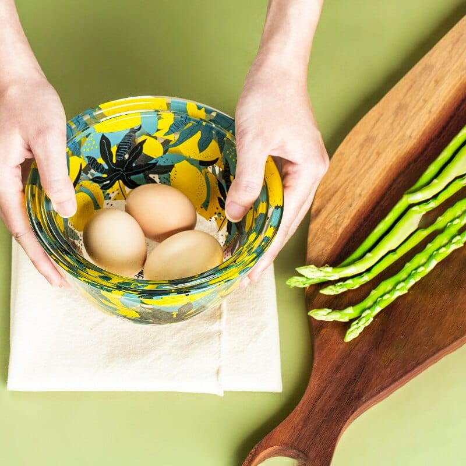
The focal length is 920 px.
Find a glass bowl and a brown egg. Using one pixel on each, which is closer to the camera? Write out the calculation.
Glass bowl: pixel (155, 159), depth ≈ 69.3 cm
Brown egg: pixel (183, 256), depth ≈ 62.9 cm
Compare the depths: 62.9 < 69.3
Closer: brown egg
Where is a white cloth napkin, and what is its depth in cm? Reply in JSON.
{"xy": [136, 348], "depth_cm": 67.1}
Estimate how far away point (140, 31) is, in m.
0.876
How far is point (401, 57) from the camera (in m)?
0.864
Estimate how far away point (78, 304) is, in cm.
68.7
